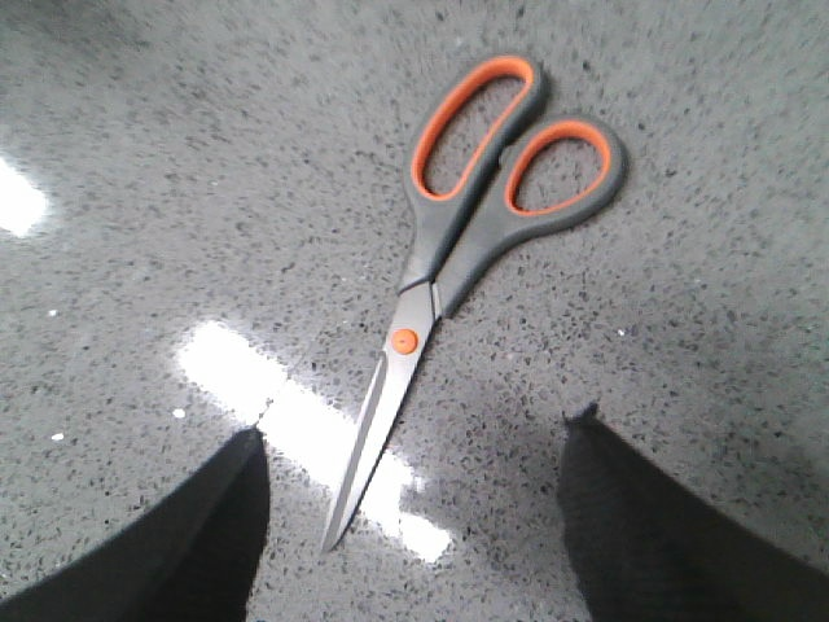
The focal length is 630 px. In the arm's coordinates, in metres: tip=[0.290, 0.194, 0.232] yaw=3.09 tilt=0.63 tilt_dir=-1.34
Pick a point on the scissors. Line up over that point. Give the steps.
Scissors: at (468, 226)
Where the gripper would land: (489, 461)
Gap right in the picture ≈ -0.001 m
Gap up in the picture ≈ 0.087 m
Picture right, in the arm's axes = (cos(yaw), sin(yaw)) = (cos(3.09), sin(3.09)) = (-0.999, 0.052)
Picture up, in the arm's axes = (-sin(yaw), cos(yaw)) = (-0.052, -0.999)
Move = gap right × picture right + gap up × picture up = -0.001 × (-0.999, 0.052) + 0.087 × (-0.052, -0.999) = (-0.004, -0.087) m
New position = tip + move = (0.290, 0.194) + (-0.004, -0.087) = (0.286, 0.107) m
Length of the move = √((-0.004)² + (-0.087)²) = 0.087 m
Lined up before moving (within 0.02 m)? 0.087 ≥ 0.02, so no
